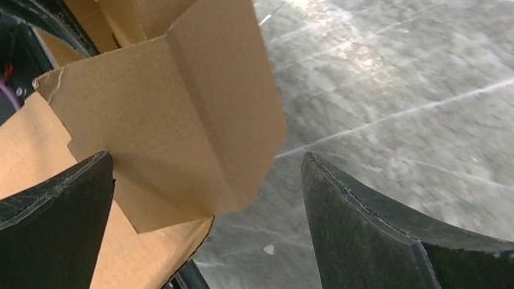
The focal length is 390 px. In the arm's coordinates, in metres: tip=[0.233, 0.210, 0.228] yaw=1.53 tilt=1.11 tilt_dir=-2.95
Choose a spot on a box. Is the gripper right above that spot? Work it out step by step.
Box: at (183, 95)
Spot straight below the gripper: (212, 162)
Gap right in the picture ≈ -0.001 m
Gap up in the picture ≈ 0.022 m
Picture right, in the arm's axes = (cos(yaw), sin(yaw)) = (cos(1.53), sin(1.53)) = (0.041, 0.999)
Picture up, in the arm's axes = (-sin(yaw), cos(yaw)) = (-0.999, 0.041)
Move = gap right · picture right + gap up · picture up = -0.001 · (0.041, 0.999) + 0.022 · (-0.999, 0.041) = (-0.022, 0.000) m
Goal = tip + move = (0.233, 0.210) + (-0.022, 0.000) = (0.211, 0.210) m
Length of the move = √((-0.022)² + 0.000²) = 0.022 m
Lined up (within 0.02 m)? 0.022 ≥ 0.02, so no
